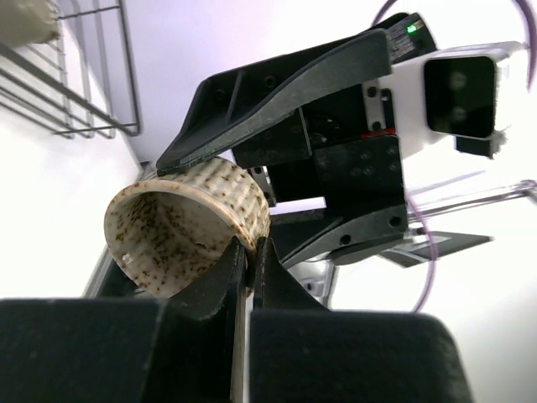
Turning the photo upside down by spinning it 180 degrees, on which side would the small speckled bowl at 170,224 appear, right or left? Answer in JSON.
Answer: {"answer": "right"}
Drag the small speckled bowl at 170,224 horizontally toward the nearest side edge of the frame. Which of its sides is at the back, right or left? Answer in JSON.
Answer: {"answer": "right"}
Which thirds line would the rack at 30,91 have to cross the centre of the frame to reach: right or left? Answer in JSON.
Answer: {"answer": "right"}
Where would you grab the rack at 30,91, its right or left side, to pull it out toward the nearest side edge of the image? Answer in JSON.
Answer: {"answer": "left"}
